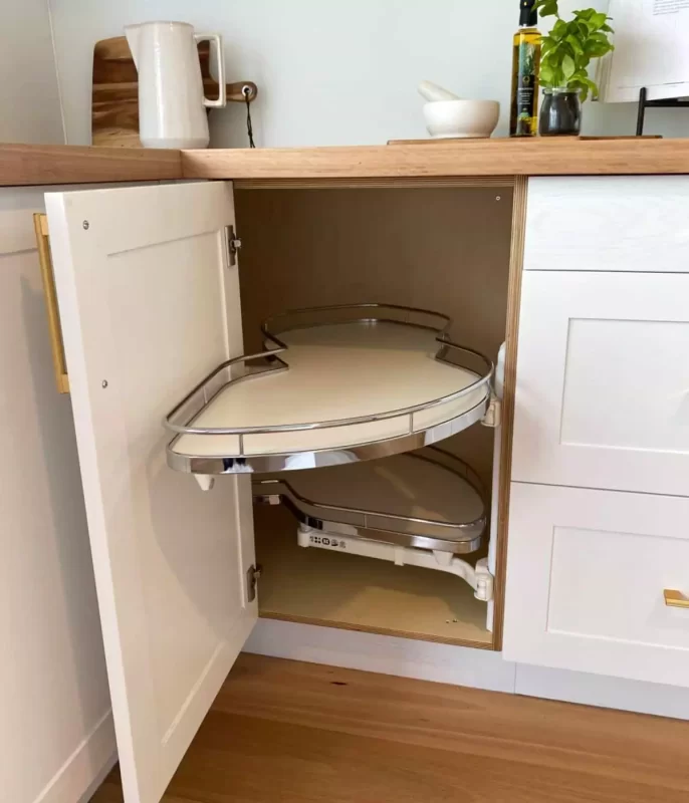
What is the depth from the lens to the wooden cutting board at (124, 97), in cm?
144.7
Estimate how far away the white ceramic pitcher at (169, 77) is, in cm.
123.2
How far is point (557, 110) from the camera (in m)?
1.077
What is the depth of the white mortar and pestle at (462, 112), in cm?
112.9
